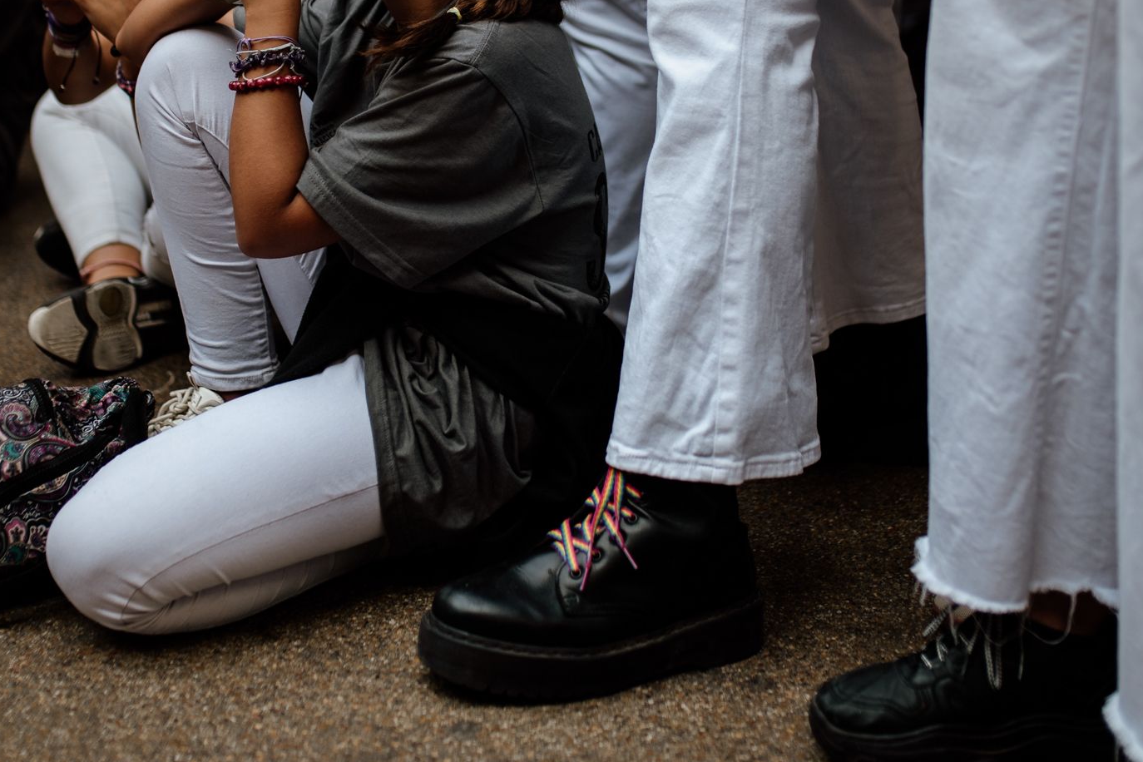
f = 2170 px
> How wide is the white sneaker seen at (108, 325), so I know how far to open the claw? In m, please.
Around 0.11 m.
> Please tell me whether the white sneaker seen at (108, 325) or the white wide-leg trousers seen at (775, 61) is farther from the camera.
The white sneaker.
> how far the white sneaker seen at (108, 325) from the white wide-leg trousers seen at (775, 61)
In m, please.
Around 1.03 m.
